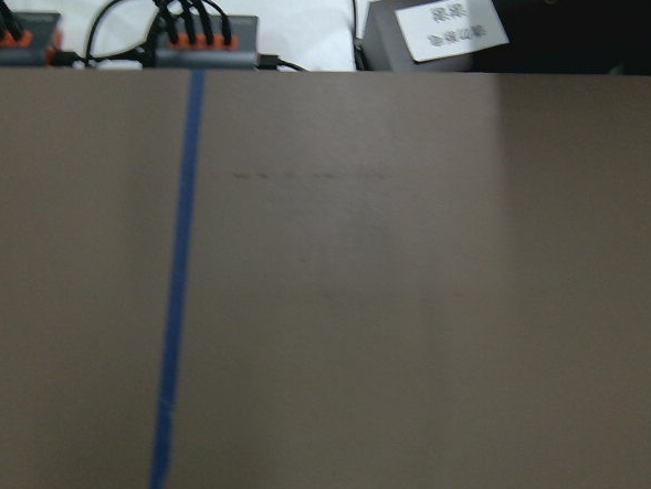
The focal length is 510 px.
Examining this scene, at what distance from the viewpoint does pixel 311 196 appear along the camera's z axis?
0.329 meters

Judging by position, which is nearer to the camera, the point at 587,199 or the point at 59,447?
the point at 59,447

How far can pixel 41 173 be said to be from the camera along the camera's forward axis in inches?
12.87

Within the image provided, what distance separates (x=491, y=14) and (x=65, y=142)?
30.9 centimetres

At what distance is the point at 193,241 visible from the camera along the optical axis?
31.9 cm

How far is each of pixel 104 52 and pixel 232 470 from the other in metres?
0.359

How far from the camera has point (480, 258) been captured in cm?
32.3

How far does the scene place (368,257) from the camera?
320mm

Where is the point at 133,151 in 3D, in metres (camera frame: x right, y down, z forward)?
(-0.125, -0.061, 0.333)

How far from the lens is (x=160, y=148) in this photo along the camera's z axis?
1.096 ft

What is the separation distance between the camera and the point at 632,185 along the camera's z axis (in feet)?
1.116

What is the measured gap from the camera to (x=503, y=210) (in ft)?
1.089

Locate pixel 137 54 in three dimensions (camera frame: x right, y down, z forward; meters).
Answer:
(-0.149, -0.150, 0.406)

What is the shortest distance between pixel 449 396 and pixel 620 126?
0.727 ft

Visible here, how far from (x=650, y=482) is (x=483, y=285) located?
0.478 feet

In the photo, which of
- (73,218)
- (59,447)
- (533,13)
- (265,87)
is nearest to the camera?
(59,447)

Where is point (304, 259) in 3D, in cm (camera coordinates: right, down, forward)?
(-1.3, 0.9, 31.9)

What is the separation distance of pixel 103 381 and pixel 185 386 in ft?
0.155

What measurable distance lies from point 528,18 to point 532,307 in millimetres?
213

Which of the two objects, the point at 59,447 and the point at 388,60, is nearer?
the point at 59,447

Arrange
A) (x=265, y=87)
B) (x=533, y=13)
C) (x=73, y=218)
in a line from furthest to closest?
(x=533, y=13) → (x=265, y=87) → (x=73, y=218)

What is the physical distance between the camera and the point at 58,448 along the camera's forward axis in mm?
286

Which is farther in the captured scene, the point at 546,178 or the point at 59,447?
the point at 546,178
